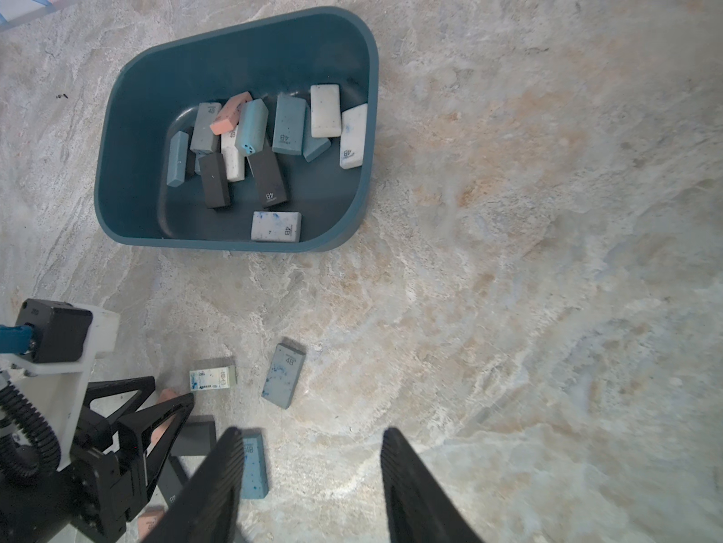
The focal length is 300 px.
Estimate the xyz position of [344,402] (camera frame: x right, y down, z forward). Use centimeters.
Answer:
(-1.5, 9.8, 24.4)

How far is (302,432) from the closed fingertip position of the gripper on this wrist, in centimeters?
17.3

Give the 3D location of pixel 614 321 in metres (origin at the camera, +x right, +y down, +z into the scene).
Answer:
(0.158, 0.030, 0.222)

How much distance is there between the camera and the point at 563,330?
8.89 inches

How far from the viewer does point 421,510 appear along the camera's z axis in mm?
66

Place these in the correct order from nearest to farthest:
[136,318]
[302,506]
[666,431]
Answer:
[666,431]
[302,506]
[136,318]

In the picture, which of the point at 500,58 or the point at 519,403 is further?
the point at 500,58

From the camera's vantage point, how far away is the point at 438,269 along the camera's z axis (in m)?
0.243

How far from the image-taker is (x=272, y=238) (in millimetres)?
257

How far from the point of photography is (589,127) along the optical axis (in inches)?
9.36

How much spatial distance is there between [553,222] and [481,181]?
5.4 cm

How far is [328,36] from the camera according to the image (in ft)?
0.738

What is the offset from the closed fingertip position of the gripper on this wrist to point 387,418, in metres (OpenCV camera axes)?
(0.032, 0.054, 0.144)

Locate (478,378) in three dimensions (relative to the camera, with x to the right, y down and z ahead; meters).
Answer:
(0.080, 0.070, 0.231)

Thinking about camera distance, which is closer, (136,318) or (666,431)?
(666,431)

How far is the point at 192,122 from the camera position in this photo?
0.966ft

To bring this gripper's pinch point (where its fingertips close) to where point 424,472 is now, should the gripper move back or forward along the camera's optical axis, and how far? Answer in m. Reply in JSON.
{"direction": "back", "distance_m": 0.018}

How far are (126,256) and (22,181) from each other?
0.229 meters

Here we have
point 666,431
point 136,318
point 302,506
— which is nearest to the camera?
point 666,431

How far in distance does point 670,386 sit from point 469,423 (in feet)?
0.376

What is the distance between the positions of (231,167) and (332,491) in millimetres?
270

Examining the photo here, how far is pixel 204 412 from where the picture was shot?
0.264 metres

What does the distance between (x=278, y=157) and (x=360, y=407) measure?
20.5 cm

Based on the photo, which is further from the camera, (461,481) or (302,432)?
(302,432)

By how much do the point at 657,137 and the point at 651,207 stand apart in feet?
0.143

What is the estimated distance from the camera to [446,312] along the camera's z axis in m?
0.239

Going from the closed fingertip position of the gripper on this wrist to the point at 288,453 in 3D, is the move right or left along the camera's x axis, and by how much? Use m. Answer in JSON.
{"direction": "left", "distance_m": 0.047}
